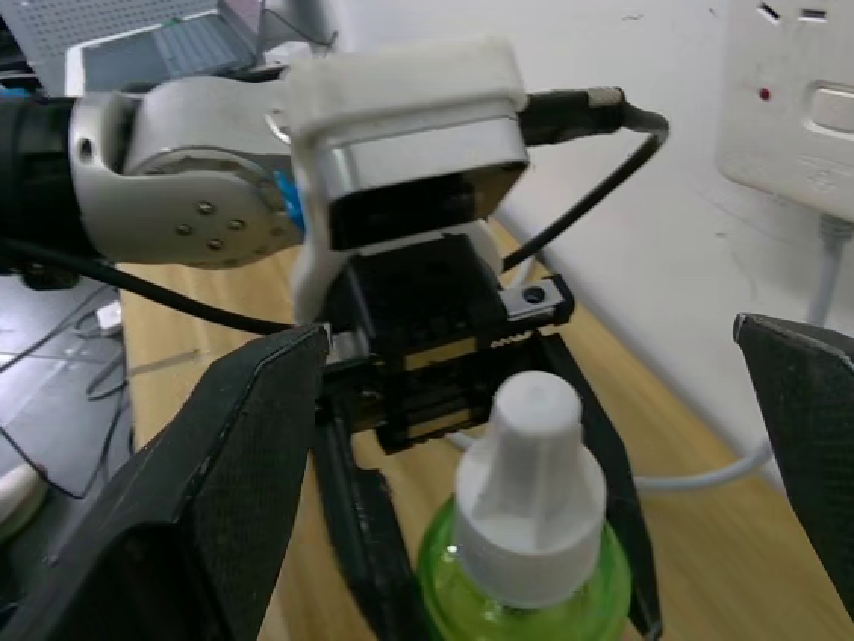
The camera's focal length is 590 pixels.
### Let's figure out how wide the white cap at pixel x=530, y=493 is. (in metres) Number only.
0.027

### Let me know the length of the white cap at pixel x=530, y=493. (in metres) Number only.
0.045

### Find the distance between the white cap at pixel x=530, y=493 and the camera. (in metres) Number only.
0.102

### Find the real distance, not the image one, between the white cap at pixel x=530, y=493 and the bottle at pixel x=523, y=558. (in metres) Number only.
0.012

